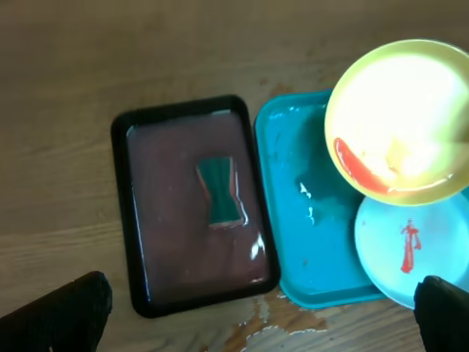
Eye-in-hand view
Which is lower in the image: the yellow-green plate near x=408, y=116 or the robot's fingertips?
the robot's fingertips
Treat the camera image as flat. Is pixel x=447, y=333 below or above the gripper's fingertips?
below
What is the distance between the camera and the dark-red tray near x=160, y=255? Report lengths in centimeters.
42.7 cm
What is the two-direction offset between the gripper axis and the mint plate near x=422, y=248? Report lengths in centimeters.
22.5 cm to the right, 21.5 cm down
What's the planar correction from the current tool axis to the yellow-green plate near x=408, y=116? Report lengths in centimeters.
16.9 cm to the right, 2.6 cm down
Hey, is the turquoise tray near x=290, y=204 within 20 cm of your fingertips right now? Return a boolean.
false
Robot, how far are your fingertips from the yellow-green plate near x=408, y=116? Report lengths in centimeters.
33.7 cm
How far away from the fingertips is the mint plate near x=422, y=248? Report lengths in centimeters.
42.2 cm
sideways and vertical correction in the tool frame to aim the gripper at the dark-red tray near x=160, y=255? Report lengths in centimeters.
13.8 cm to the left, 21.1 cm down
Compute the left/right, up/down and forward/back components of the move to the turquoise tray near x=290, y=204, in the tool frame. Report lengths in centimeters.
4.0 cm to the right, 16.3 cm down, 32.1 cm forward
